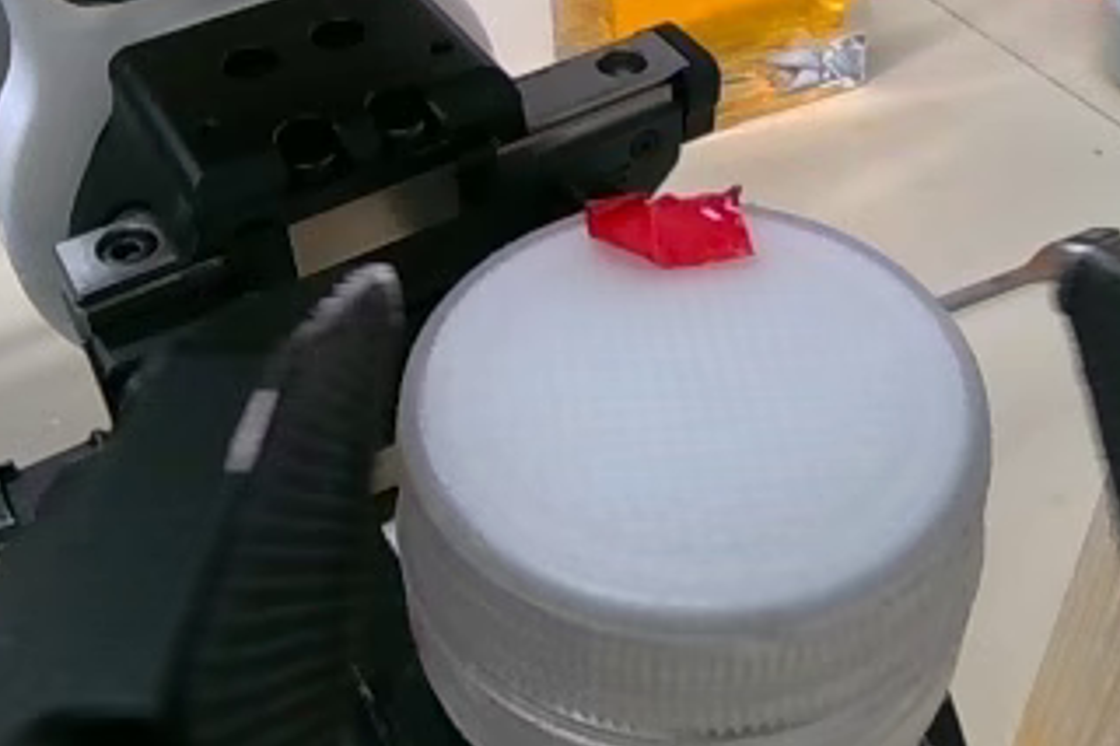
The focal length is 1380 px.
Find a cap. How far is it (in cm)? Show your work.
Location: (687, 425)
Endpoints: (400, 525), (981, 525)
Apparent size = 981 - 400 = 581 px
Real size ≈ 3.9 cm
Distance = focal length × real size / apparent size = 1380 × 3.9 / 581 = 9.3 cm
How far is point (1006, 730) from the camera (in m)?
0.274
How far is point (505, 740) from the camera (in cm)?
9.4
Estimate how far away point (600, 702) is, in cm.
8.7
